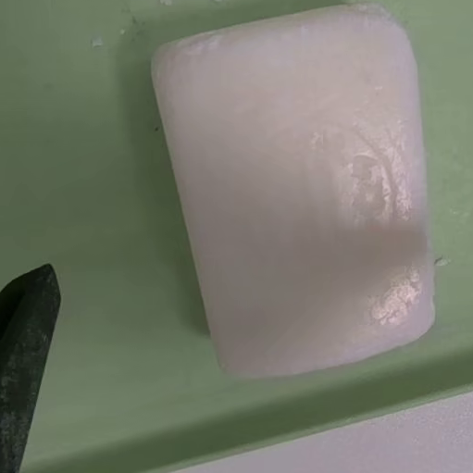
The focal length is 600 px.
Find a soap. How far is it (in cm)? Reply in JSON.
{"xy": [290, 88], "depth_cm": 13.2}
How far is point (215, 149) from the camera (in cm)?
13.5
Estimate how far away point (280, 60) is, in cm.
13.0
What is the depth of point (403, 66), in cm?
13.3
